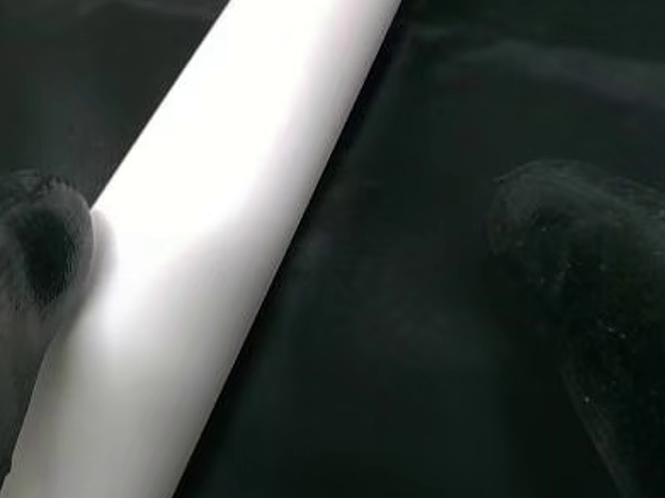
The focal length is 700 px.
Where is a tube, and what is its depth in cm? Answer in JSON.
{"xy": [203, 204], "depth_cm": 10.6}
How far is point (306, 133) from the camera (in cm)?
11.6
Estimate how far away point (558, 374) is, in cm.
9.8
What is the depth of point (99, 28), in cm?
17.0
